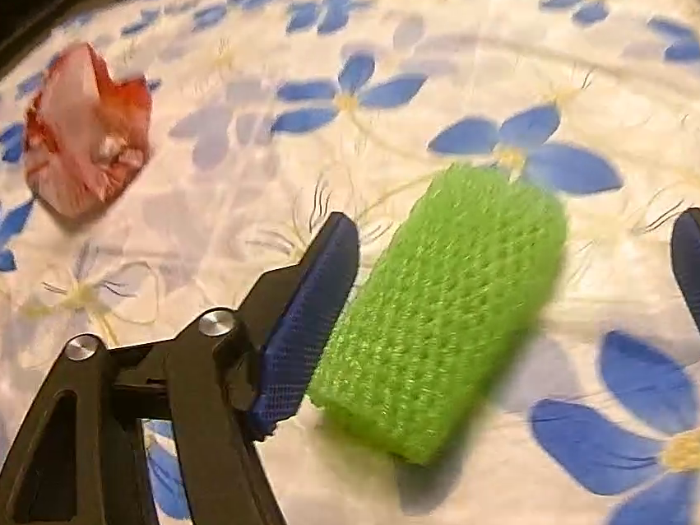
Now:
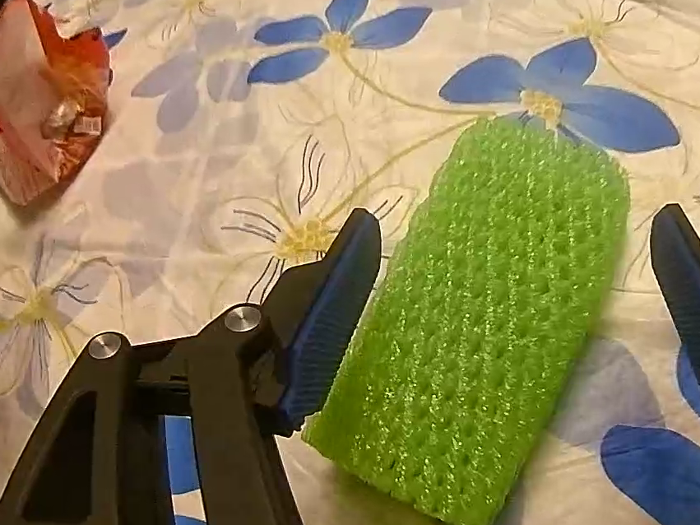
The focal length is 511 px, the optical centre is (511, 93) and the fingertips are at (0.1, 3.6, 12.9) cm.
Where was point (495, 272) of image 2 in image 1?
[449, 269]
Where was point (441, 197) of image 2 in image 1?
[416, 218]
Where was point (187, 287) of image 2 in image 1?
[214, 286]
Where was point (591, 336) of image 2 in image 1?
[527, 329]
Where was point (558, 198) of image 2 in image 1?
[504, 219]
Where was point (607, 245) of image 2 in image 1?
[540, 257]
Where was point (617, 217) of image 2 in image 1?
[552, 238]
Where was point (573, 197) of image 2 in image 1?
[517, 219]
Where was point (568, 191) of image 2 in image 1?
[514, 214]
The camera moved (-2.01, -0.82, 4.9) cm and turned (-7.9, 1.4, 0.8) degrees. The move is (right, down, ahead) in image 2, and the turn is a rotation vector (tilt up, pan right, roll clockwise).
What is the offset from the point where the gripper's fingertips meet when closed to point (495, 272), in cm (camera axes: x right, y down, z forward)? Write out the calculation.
Match in image 1: (449, 269)
Lens distortion: small
Corrected for the turn = (449, 269) rotated by (7.9, -1.4, -0.8) degrees = (441, 195)
Parallax in y = 195 − 272 = -77 px
Pixels from centre = 195 − 93 = 102 px
Depth = (focal length × move down − pixels from centre × move ahead) ÷ parallax = (511 × (-0.82) − 102 × 4.9) ÷ (-77) = (-419.02 − 499.8) ÷ (-77) = -918.82 ÷ (-77) = 11.9 cm
Right of the camera ≈ -0.4 cm
Down from the camera ≈ 4.4 cm
From the fingertips = (right, down, depth) − fingertips = (-0.4, 4.4, 11.9) − (0.1, 3.6, 12.9) = (-0.5, 0.8, -1.0) cm
Would the fingertips close on that exact spot? yes
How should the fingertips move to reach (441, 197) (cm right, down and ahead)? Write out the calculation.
Match in image 1: (416, 218)
Lens distortion: too large to triangulate
Depth by eye ≈ 14.7 cm
Right of the camera = (x − centre x) × depth ÷ focal length = (441 − 511) × 14.7 ÷ 511 = -2.0 cm
Down from the camera = (y − centre y) × depth ÷ focal length = (197 − 93) × 14.7 ÷ 511 = 3.0 cm
From the fingertips = (right, down, depth) − fingertips = (-2.0, 3.0, 14.7) − (0.1, 3.6, 12.9) = (-2.1, -0.6, 1.8) cm
Would the fingertips close on that exact spot? no
